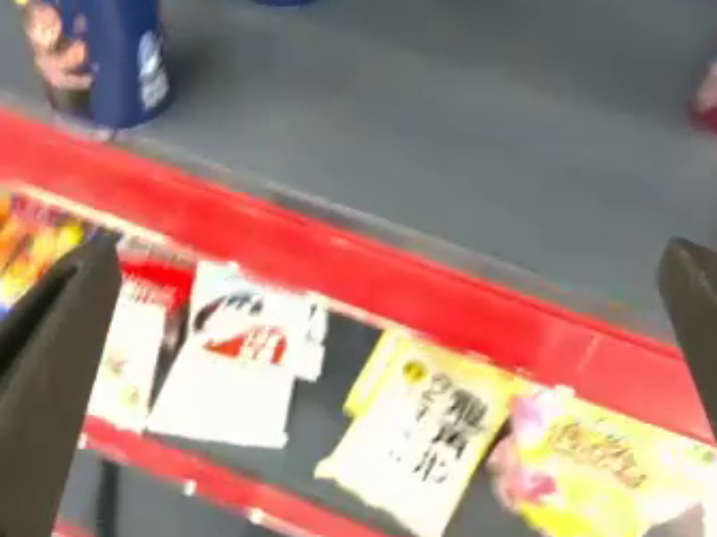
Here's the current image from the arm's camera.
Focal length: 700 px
- point (x=476, y=257) distance from viewpoint (centimetres): 32
- point (x=482, y=146) distance to camera (centimetres): 37
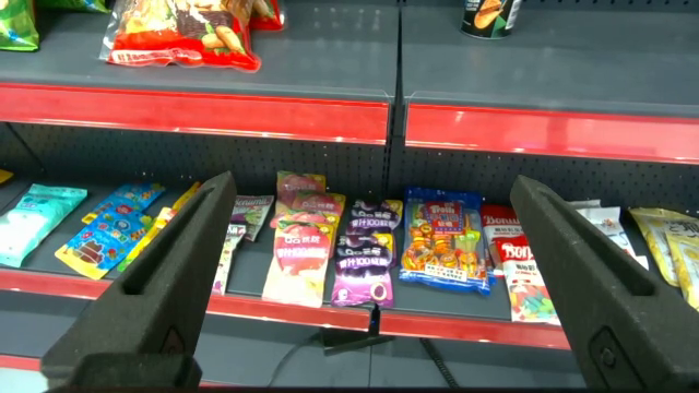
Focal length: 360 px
- point (x=606, y=107) distance from viewpoint (centimetres): 33
- point (x=114, y=55) distance to camera (centimetres): 40
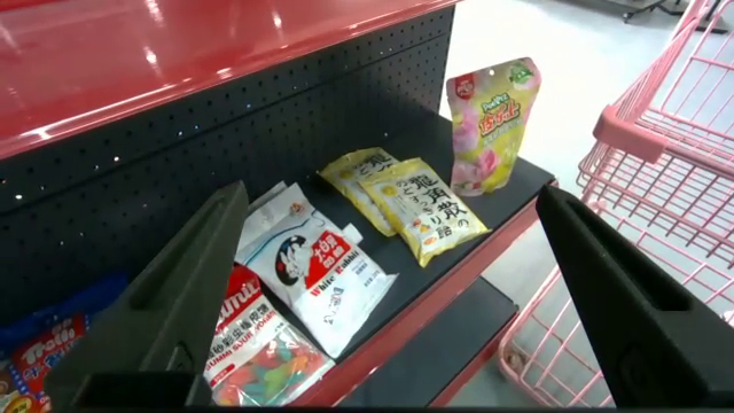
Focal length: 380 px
- point (x=176, y=18) distance from viewpoint (centimetres): 13
- point (x=634, y=391) distance to camera (centimetres): 8
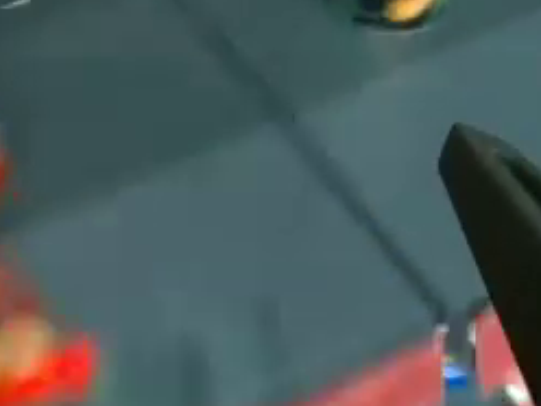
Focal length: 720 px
- point (x=404, y=326) distance from viewpoint (centimetres): 35
- point (x=450, y=271) distance to camera (centimetres): 37
